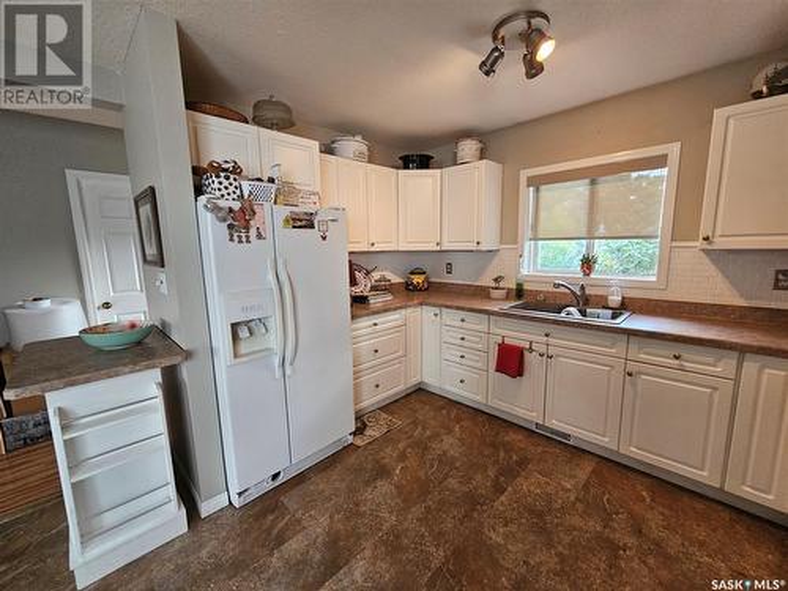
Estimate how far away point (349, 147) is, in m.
2.809
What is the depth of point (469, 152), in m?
2.998
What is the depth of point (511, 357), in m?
2.400
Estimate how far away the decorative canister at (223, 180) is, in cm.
162.9
